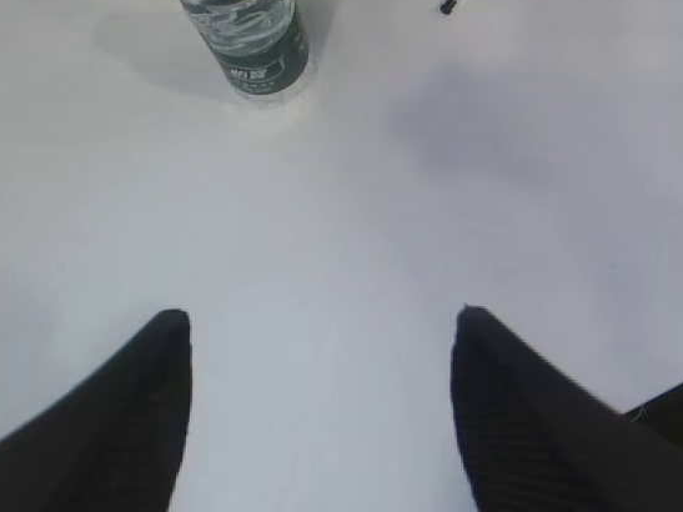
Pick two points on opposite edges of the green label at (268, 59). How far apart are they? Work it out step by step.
Physical size ≈ 5.4 cm
Endpoints: (229, 81), (307, 40)
Size in the image = √((307 − 229)² + (81 − 40)²) = 88 px
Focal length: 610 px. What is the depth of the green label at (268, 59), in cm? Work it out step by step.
Depth = focal length × physical size / size in the image = 610 × 5.4 / 88 = 37.4 cm
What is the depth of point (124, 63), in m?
0.45
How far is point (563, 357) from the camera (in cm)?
35.8
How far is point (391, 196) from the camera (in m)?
0.40
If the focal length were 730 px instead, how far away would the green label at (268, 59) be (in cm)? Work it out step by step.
Depth = focal length × physical size / size in the image = 730 × 5.4 / 88 = 44.8 cm
